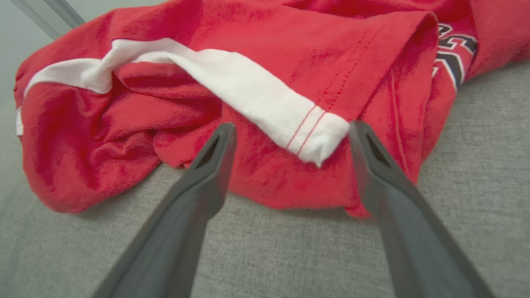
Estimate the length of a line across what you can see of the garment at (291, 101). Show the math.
Real size ≈ 25.5 cm
Opposite edges: (22, 146), (498, 67)
Size in the image = √((498 - 22)² + (146 - 67)²) = 483 px
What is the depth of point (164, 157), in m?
0.166
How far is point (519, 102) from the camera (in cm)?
12.5
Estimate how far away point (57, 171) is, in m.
0.165
